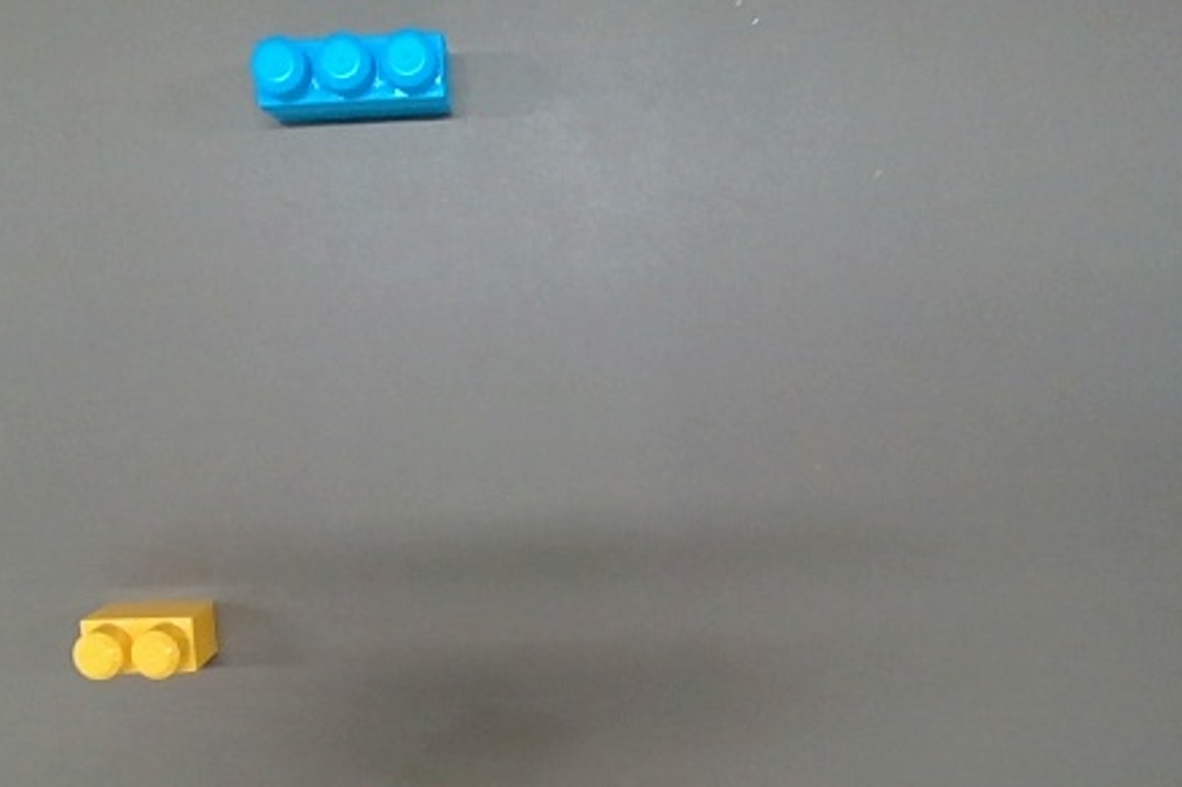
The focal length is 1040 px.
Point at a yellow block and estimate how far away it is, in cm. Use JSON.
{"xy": [162, 637], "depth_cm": 54.8}
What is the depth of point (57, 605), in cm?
59.8
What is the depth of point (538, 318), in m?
0.56
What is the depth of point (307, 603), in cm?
59.1
